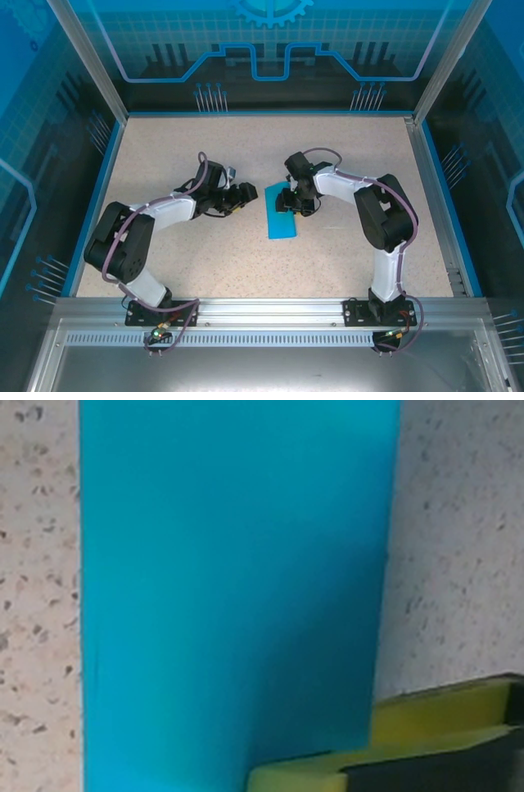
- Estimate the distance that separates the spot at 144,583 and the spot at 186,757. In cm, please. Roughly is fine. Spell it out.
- four centimetres
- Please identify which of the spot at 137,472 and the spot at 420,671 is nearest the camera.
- the spot at 137,472
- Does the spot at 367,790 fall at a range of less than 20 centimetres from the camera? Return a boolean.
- true
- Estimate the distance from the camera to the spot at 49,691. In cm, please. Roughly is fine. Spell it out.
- sixteen centimetres
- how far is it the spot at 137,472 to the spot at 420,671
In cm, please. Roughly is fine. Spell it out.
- seventeen centimetres
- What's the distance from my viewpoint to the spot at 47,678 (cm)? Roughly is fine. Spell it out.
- sixteen centimetres
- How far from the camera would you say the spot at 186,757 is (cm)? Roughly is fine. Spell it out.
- eighteen centimetres
